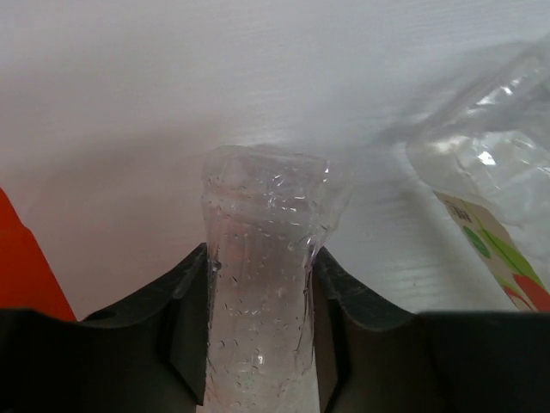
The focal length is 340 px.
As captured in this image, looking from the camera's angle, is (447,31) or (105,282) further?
(105,282)

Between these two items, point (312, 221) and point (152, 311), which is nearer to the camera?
point (152, 311)

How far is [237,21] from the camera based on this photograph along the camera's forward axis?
159 mm

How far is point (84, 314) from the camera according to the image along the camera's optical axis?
19.5cm

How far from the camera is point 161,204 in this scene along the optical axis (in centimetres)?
17.8

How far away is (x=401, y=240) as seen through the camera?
16.5 centimetres

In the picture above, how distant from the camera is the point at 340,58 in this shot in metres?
0.15

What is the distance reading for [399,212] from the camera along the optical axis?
0.16 m

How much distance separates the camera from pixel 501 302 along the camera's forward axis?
163 millimetres

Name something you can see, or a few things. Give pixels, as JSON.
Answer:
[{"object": "clear crushed bottle", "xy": [262, 259]}]

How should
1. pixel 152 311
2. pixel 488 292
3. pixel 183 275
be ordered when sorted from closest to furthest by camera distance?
1. pixel 152 311
2. pixel 183 275
3. pixel 488 292

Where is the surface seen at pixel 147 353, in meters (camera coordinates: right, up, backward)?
(-0.027, -0.029, -0.068)

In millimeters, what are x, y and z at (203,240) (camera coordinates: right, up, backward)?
(-39, -15, -178)

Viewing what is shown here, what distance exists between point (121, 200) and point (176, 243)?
38mm

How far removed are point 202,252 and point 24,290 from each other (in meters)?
0.12

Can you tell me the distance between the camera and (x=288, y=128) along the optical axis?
163 millimetres

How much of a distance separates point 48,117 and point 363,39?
16.7 centimetres

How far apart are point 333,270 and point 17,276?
0.17 m
